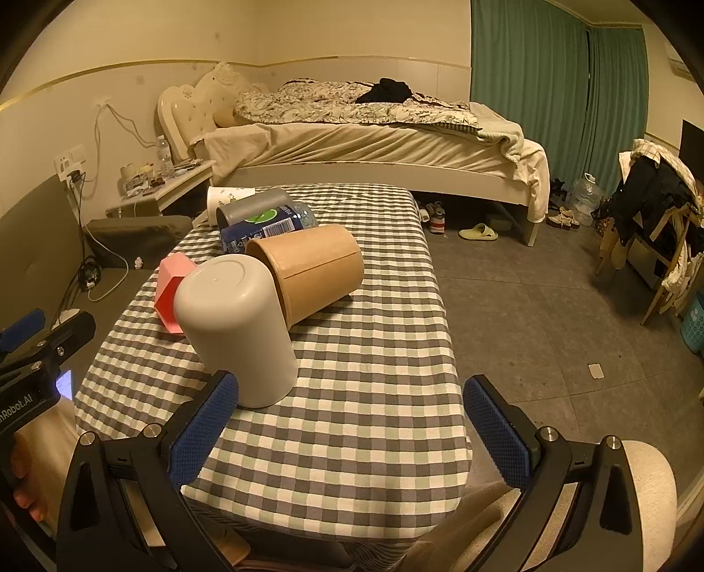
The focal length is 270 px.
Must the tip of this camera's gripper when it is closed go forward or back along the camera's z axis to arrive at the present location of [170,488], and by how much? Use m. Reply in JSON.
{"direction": "back", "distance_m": 0.089}

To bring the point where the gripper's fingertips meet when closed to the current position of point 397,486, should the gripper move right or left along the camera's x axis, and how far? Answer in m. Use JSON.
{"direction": "right", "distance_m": 0.030}

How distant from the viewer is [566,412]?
24.09 inches

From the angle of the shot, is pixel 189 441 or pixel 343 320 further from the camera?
pixel 343 320

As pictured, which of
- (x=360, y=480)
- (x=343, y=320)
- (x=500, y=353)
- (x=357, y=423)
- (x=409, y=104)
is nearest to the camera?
(x=360, y=480)

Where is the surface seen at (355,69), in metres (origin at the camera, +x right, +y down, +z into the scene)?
(0.040, -2.144, 1.918)

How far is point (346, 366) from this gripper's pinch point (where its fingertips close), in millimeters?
97

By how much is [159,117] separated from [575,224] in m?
2.925

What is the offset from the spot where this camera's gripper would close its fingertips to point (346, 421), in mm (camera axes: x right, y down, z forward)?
(-4, 57, 57)

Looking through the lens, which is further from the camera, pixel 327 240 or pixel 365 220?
pixel 365 220

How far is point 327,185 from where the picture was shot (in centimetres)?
55.2

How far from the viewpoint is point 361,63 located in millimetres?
1869

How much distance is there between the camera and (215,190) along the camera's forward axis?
1.249 ft

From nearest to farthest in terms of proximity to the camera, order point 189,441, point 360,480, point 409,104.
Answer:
point 189,441
point 360,480
point 409,104

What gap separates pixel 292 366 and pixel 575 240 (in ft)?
7.143

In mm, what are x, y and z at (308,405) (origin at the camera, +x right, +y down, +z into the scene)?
(-33, 85, 196)

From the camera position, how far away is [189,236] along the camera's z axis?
407mm

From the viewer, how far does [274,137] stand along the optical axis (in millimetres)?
1153

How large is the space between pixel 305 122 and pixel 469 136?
2.659 ft

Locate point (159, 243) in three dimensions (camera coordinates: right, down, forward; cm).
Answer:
(-58.1, -15.9, 66.0)

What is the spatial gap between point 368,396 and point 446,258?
1157mm

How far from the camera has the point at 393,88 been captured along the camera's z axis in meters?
1.446

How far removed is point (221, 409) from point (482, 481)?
72.3 centimetres

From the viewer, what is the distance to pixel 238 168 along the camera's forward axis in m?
1.230

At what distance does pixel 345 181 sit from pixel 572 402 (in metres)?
1.347

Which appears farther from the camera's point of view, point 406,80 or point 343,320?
point 406,80

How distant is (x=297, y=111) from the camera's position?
4.033 ft
